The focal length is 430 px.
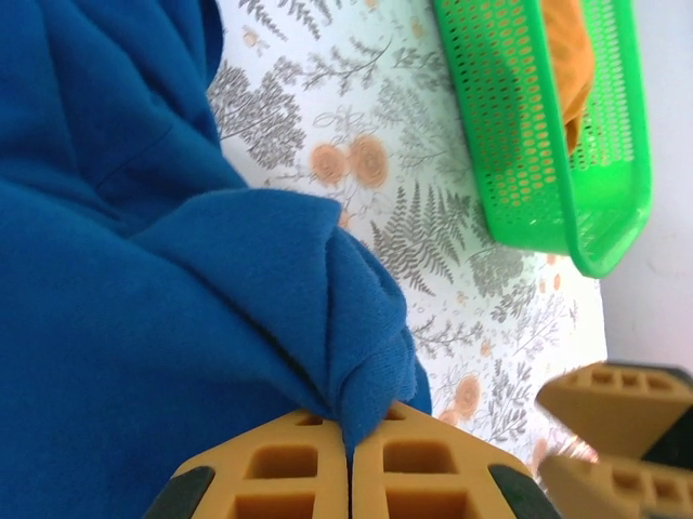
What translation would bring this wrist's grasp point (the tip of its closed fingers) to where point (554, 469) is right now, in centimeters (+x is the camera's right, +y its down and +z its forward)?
(8.5, 5.1, 7.8)

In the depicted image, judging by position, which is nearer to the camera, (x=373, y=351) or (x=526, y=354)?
(x=373, y=351)

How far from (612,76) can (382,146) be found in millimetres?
338

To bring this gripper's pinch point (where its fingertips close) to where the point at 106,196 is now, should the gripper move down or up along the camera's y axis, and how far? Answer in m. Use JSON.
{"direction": "up", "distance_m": 0.059}

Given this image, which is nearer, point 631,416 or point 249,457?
point 249,457

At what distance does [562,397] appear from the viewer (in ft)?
0.692

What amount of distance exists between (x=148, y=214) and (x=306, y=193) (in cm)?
12.9

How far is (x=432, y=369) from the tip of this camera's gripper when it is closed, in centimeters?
28.7

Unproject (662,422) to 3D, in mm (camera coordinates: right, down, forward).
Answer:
(149, 76, 197)

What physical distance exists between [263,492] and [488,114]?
1.234 ft

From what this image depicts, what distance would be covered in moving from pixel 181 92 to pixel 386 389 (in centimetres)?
16.7

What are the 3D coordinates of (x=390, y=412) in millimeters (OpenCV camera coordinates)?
(9, 30, 82)

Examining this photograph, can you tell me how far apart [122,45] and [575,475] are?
0.246m

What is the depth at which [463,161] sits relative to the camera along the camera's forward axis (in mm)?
407

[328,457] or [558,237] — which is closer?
[328,457]

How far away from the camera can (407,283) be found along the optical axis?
346mm

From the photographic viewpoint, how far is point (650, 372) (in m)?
0.207

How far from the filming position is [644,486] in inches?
6.15

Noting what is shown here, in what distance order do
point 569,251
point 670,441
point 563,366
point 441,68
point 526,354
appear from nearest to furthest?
point 670,441 → point 569,251 → point 441,68 → point 526,354 → point 563,366

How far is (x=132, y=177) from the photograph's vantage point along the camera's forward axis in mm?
162

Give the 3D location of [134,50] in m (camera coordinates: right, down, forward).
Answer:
(-0.084, -0.086, 0.172)

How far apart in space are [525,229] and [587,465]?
25.6 centimetres

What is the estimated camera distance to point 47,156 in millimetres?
132

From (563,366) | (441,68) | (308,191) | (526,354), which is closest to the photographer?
(308,191)

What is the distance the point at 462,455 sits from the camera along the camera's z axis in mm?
66

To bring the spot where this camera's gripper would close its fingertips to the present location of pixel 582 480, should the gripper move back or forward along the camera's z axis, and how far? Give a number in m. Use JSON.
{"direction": "forward", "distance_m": 0.068}

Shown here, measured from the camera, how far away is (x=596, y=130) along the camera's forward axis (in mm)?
511
